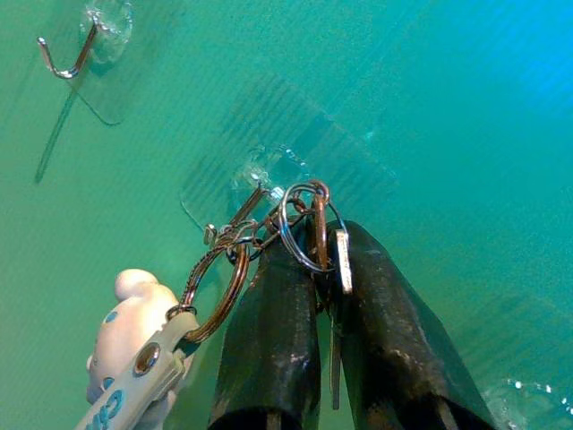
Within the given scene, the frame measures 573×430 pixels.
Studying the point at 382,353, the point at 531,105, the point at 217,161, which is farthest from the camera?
the point at 217,161

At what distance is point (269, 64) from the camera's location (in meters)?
0.118

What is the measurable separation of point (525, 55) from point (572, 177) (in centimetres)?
3.3

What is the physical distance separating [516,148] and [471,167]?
0.011m

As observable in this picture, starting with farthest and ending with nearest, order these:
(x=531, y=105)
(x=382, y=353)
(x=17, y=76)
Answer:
(x=17, y=76)
(x=531, y=105)
(x=382, y=353)

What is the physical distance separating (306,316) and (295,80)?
7.9cm

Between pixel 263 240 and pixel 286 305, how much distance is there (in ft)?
0.120

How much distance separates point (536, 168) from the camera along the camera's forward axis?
91 millimetres

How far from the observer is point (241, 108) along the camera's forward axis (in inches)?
4.86

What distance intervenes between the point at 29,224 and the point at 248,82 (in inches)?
5.14

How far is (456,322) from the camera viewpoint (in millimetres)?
100

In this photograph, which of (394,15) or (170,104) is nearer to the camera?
(394,15)

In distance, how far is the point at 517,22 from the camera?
0.090 m

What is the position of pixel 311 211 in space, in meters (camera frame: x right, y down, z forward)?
(0.007, 0.000, 0.100)

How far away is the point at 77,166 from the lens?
0.158 m

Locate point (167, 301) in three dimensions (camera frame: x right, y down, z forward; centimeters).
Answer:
(-3.6, 2.7, 10.8)

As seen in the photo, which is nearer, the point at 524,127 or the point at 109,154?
the point at 524,127

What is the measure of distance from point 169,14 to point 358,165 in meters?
0.090

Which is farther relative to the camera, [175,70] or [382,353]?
[175,70]

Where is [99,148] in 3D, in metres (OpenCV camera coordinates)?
(-0.079, -0.027, 0.151)

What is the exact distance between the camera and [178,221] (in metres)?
0.137

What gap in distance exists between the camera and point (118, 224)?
0.149 m

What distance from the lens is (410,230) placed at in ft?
0.338
